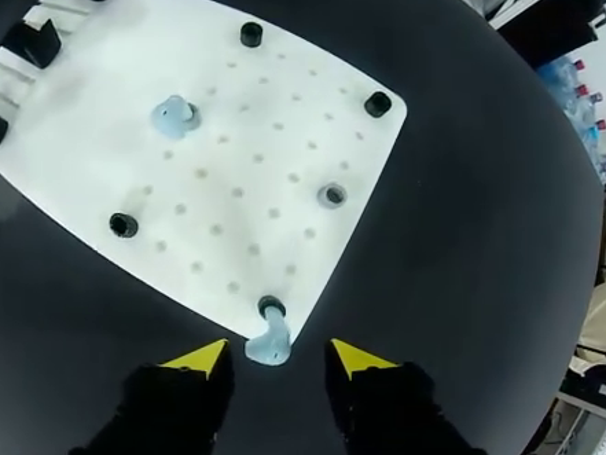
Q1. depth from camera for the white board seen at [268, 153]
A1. 139 mm

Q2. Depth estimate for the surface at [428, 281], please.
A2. 162 mm

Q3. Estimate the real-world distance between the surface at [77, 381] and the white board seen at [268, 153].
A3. 174 mm

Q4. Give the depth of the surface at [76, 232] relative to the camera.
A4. 116 mm

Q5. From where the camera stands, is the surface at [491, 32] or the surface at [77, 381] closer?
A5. the surface at [77, 381]

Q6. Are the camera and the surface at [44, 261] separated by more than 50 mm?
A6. yes

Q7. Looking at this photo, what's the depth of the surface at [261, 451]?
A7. 138 mm

